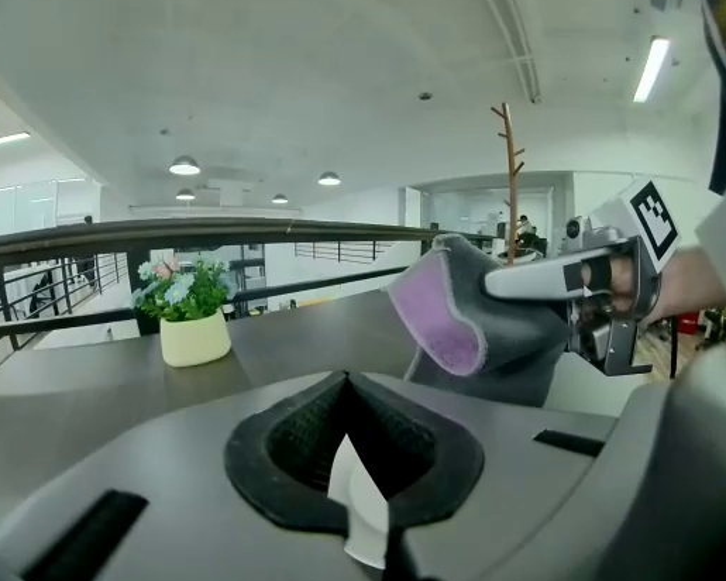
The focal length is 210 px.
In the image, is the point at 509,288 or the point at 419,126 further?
the point at 419,126

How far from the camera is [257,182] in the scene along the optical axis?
5522 millimetres

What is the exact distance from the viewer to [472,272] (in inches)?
6.46

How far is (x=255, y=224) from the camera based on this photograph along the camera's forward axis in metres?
0.568

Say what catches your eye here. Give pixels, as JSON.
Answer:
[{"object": "plate", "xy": [360, 511]}]

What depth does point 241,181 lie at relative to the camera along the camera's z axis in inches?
204.86

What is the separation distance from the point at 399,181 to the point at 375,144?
3.629 feet

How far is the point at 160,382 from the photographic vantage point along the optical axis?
23.6cm

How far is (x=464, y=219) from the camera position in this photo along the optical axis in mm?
5437

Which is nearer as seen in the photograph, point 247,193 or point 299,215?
point 247,193

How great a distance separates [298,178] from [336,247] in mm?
2514

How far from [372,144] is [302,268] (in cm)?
442.8

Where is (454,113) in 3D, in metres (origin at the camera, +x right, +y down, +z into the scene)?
(1.886, -3.399, 3.225)

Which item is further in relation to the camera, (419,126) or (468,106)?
(419,126)

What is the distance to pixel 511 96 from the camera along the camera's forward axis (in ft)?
8.078

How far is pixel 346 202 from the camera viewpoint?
19.137ft

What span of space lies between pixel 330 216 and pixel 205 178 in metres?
3.914

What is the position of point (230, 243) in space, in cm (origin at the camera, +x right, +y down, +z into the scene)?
(-38.3, -13.2, 53.9)
